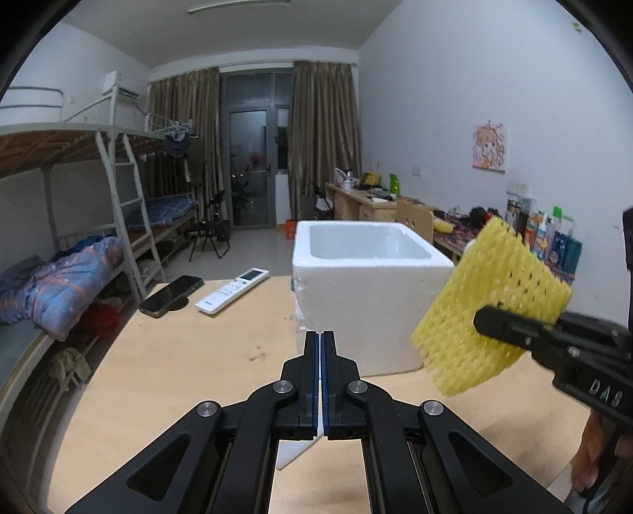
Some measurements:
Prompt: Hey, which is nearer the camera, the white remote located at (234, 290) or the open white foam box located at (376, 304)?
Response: open white foam box

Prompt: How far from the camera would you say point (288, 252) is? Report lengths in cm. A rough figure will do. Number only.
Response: 281

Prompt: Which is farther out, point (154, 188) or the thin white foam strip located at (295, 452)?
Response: point (154, 188)

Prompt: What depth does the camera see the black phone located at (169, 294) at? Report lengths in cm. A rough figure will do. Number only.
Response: 46

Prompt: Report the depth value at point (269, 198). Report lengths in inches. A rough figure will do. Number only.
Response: 142

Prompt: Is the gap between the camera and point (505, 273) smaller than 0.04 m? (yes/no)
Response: no

